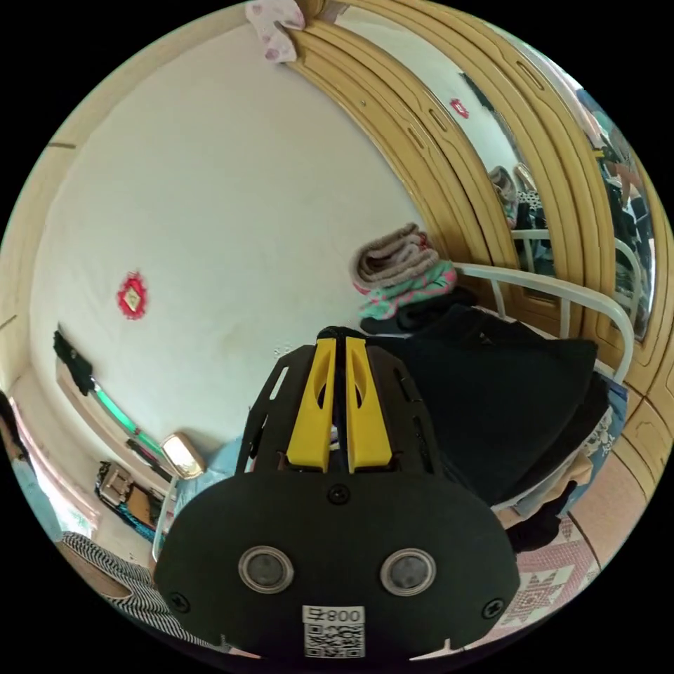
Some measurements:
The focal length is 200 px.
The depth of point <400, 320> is 64.1 cm.
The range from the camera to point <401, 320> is 63.5 cm.
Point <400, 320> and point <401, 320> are 0.7 cm apart.
